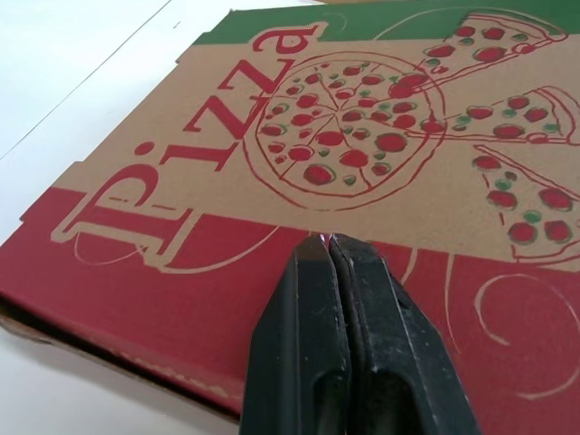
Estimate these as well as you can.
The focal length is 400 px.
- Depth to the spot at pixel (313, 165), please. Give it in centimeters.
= 13.9
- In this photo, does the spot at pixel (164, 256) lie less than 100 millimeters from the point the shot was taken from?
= Nope.
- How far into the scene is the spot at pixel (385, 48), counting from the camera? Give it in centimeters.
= 18.1
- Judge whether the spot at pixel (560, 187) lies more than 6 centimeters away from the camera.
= Yep.
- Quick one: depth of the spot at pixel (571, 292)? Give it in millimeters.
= 91
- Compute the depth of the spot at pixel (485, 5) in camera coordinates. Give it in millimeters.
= 187
